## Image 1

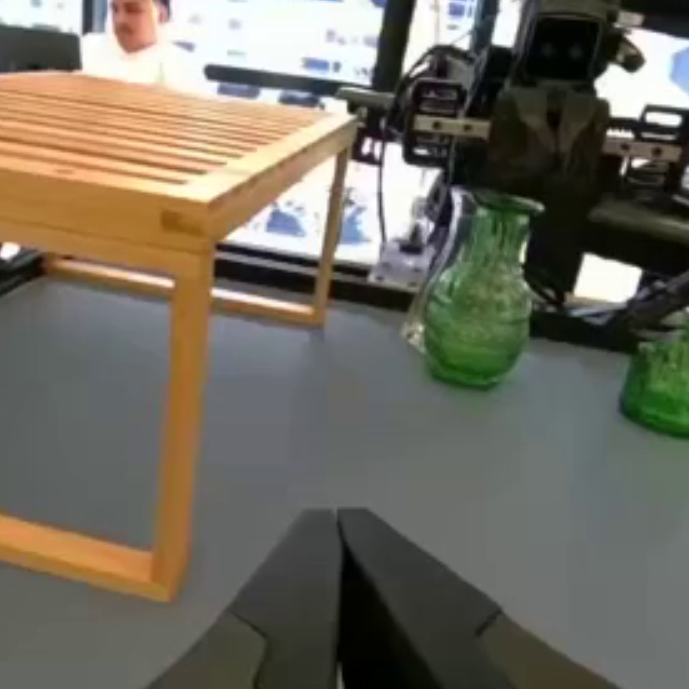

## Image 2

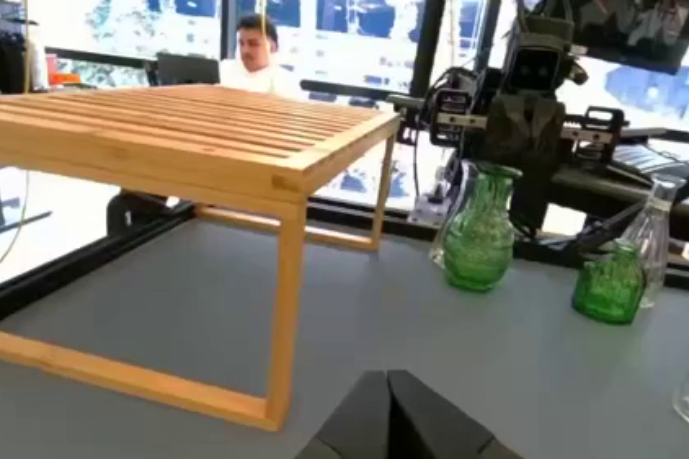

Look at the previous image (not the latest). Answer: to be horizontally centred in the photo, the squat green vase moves left.
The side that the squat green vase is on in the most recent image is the right.
